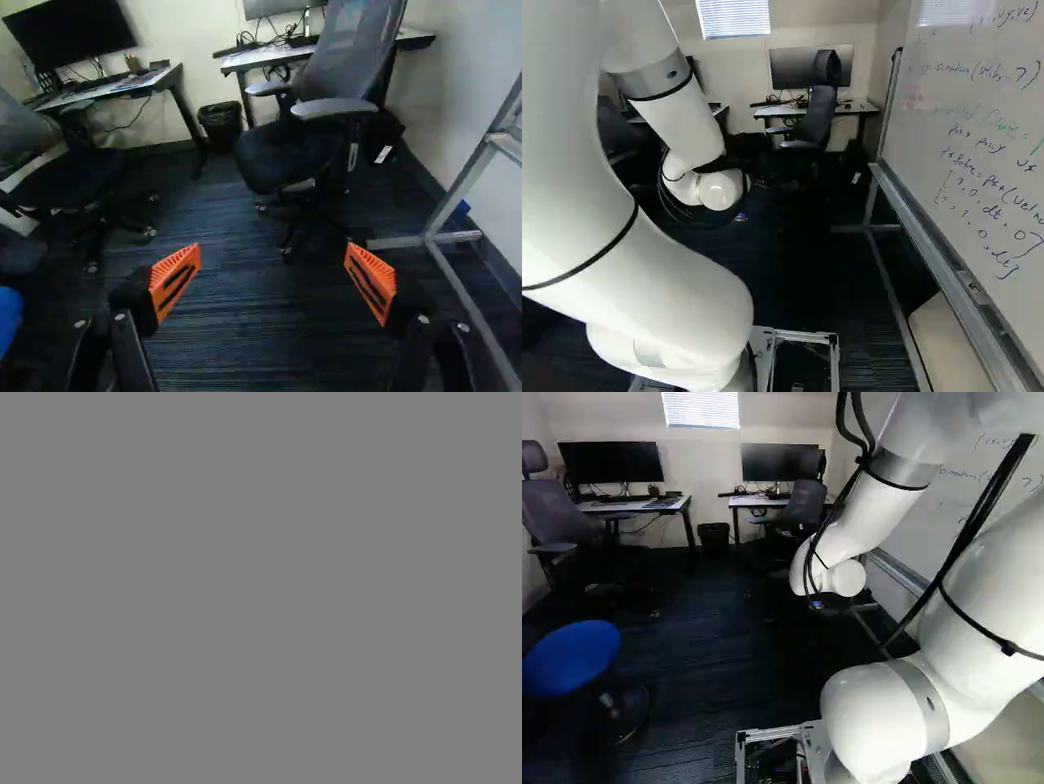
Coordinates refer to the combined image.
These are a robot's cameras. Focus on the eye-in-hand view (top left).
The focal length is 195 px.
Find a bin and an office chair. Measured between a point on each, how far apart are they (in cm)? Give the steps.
Bin: at (221, 124), depth ≈ 169.4 cm
Office chair: at (305, 138), depth ≈ 86.0 cm
Difference in the image plane ≈ 70.6 cm
Depth difference = 169.4 - 86.0 = 83.4 cm
Distance = √(difference in the image plane² + depth difference²) = √(70.6² + 83.4²) = 109.3 cm
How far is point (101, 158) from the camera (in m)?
1.075
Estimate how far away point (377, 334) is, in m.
0.783
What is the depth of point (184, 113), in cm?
166.8
